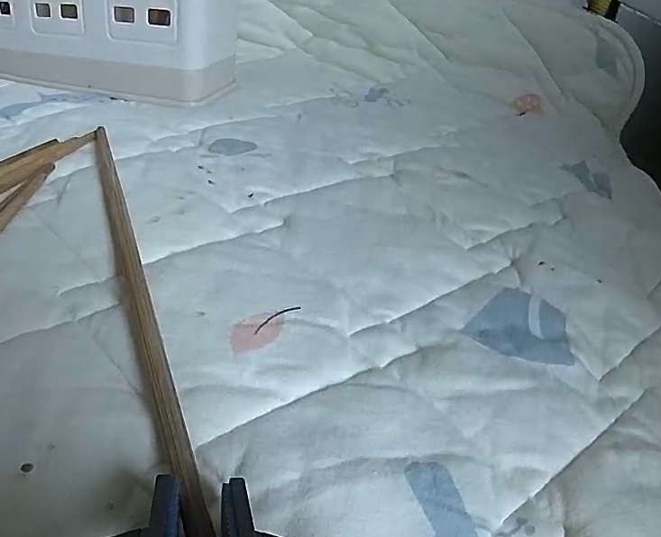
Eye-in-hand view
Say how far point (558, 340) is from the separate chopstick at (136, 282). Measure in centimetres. Approx. 15.1 centimetres.
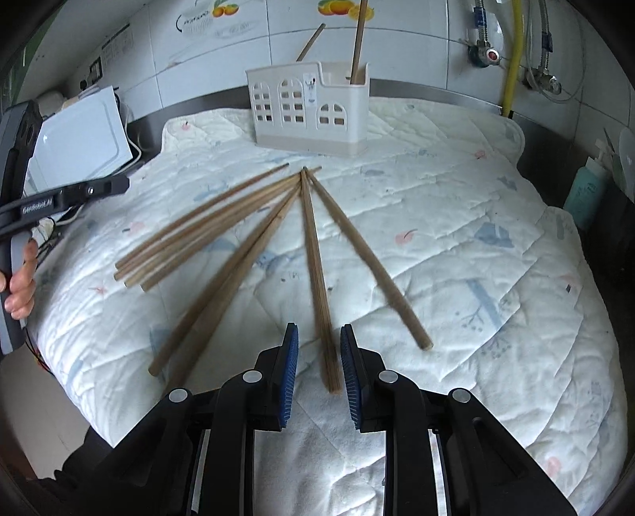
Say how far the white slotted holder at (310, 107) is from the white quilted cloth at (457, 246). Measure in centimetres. Approx. 26.3 centimetres.
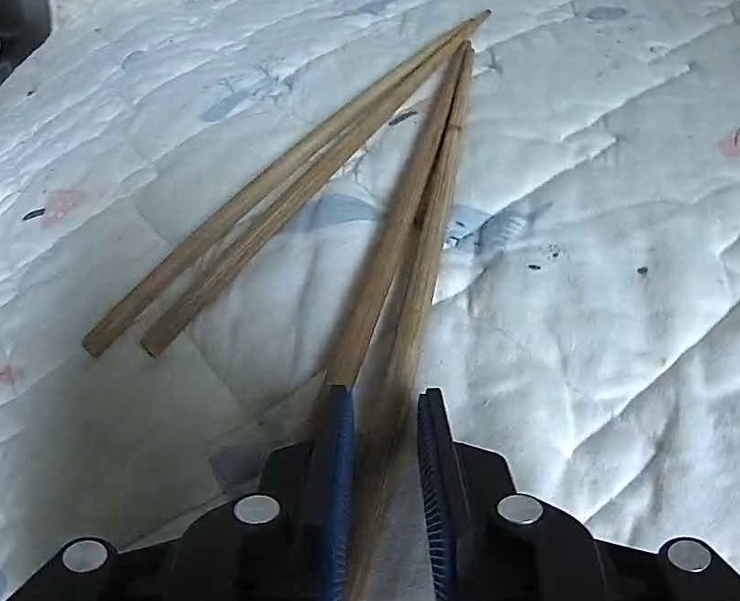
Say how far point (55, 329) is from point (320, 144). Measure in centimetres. Approx. 12.5 centimetres.
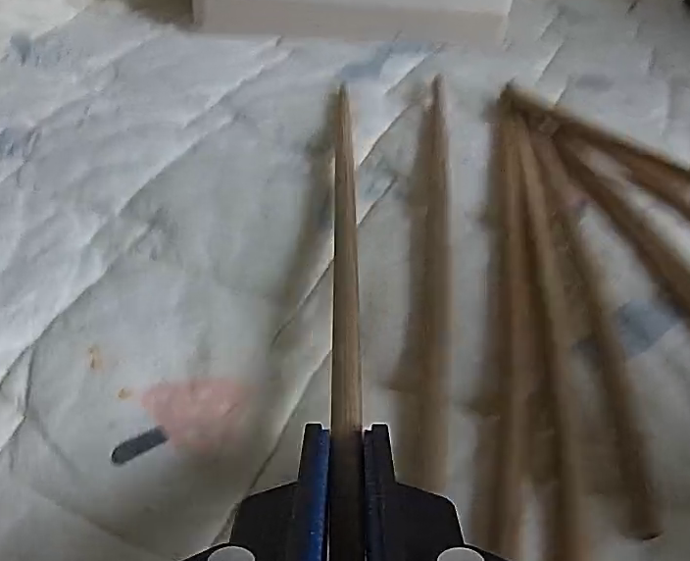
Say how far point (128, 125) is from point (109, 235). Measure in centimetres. Approx. 7.5 centimetres.
